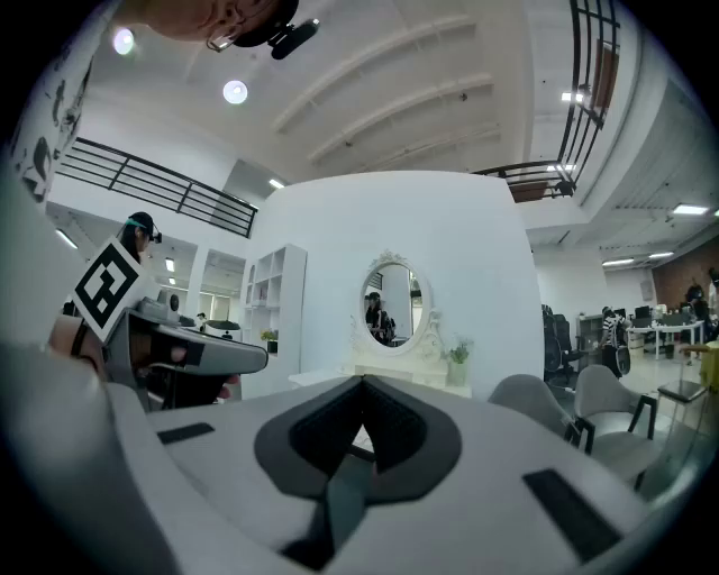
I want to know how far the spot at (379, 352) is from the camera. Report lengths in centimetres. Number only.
93.5
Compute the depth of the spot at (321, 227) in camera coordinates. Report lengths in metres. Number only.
1.489
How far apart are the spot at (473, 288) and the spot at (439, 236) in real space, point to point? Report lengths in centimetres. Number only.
35.1
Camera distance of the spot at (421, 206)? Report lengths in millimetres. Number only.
1007
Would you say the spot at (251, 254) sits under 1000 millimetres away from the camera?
no
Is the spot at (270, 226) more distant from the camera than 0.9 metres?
yes
